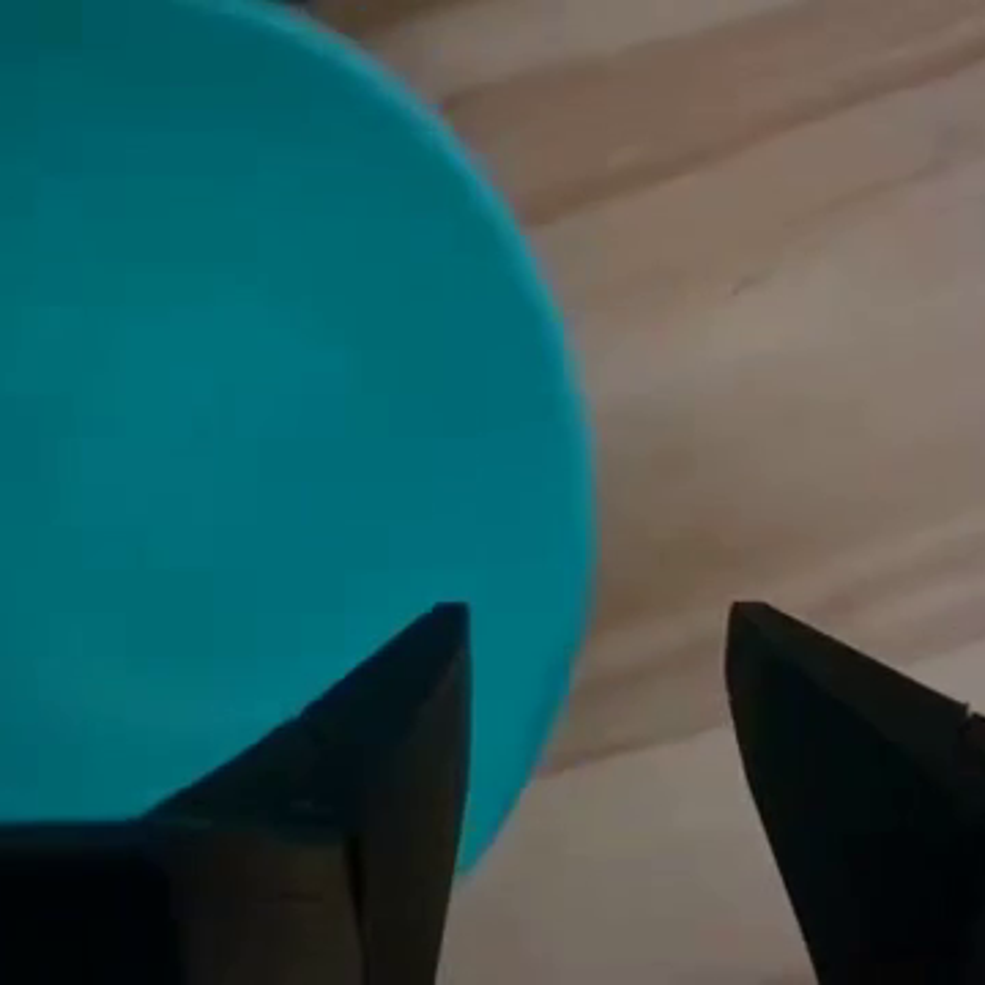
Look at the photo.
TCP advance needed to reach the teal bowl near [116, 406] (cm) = 8.8
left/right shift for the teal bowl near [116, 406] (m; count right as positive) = -0.099
